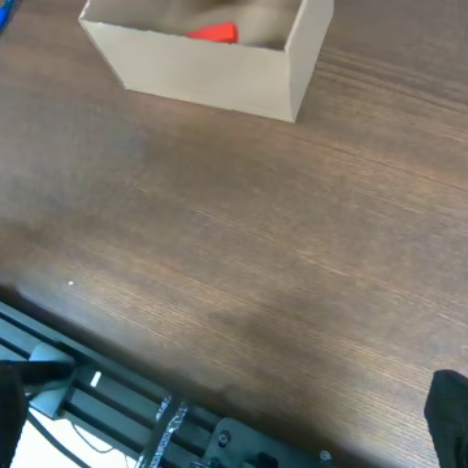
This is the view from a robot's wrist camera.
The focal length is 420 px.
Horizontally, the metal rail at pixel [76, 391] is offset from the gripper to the left.
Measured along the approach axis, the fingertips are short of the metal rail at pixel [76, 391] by 20 cm.
